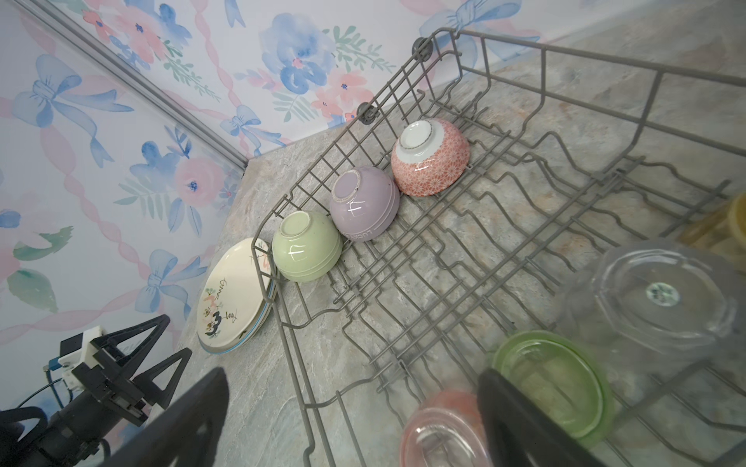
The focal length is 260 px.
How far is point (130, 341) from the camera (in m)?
0.35
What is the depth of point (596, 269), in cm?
17.3
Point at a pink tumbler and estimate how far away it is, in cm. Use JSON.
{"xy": [440, 428], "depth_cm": 19.0}
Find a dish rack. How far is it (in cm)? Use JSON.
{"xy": [444, 243], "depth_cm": 34.6}
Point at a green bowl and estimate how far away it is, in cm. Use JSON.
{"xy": [305, 246], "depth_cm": 37.7}
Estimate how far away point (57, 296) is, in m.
0.50
